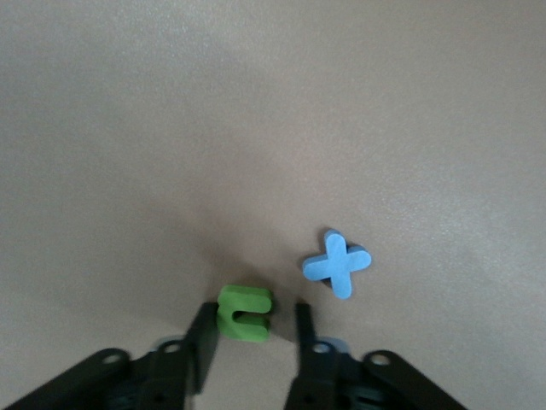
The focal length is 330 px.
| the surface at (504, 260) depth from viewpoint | 15.0 cm. |
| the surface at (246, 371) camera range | 16.0 cm. |
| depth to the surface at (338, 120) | 13.9 cm. |
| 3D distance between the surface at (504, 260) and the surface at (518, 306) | 2.4 cm. |
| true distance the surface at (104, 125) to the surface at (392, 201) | 12.9 cm. |
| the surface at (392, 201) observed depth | 14.5 cm. |
